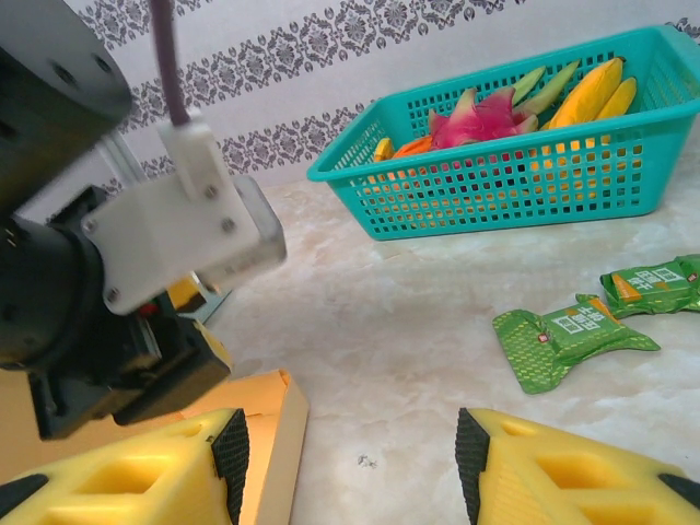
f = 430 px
Q1. So is the point at (386, 92) further from the camera than 30 cm, would you say?
A1. yep

Q2. Compare the point at (54, 263) with the point at (642, 191): which one is closer to the camera?
A2. the point at (54, 263)

Q3. between the point at (532, 68) and the point at (654, 49) which is further from camera
A3. the point at (532, 68)

Q4. Which is closest to the camera between the point at (597, 420) and the point at (303, 387)?
A4. the point at (597, 420)

Q5. How long would a straight line from the point at (303, 387) to the point at (54, 263) be? Roughly is fine.
A5. 23 cm

Q6. Length of the straight line joining the point at (642, 191) and the point at (597, 420)? Roughly is fine.
A6. 21 cm

